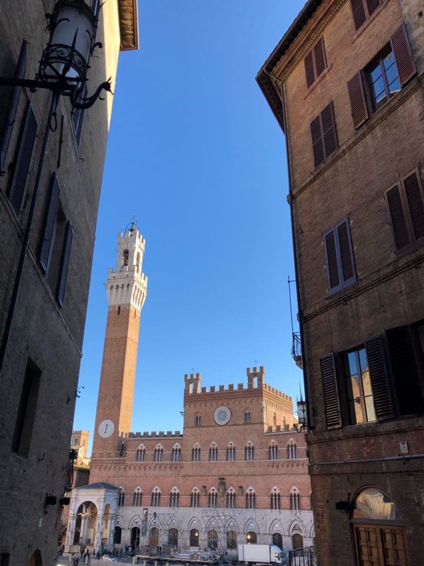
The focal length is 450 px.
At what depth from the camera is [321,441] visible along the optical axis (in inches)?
387

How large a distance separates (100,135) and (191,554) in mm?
44168

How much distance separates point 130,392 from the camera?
61594mm

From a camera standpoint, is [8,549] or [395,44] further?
[395,44]

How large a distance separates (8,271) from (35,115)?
8.94ft

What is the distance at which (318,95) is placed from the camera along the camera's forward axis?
42.6 feet

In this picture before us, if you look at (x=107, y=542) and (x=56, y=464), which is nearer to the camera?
(x=56, y=464)

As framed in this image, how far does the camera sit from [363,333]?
368 inches

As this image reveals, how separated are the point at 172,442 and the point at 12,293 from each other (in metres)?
52.1

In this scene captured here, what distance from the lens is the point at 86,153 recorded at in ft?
38.0

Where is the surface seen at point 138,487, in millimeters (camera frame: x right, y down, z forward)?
(-8657, 24044, 52500)

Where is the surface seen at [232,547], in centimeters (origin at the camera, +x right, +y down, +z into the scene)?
(207, 2705, 4575)

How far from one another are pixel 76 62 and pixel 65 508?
6020 centimetres

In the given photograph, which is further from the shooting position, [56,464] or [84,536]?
[84,536]

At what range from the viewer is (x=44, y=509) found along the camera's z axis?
8.80 meters

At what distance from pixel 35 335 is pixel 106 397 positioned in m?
54.8

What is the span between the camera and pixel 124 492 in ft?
173

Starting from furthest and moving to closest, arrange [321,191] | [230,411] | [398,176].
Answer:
[230,411] → [321,191] → [398,176]

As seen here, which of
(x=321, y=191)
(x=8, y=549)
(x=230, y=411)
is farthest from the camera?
(x=230, y=411)

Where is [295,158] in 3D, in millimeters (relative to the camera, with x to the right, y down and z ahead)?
(2540, -3756, 13547)

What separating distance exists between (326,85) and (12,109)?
9372mm

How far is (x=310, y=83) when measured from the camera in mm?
13438

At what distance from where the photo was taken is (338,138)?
11.6 m
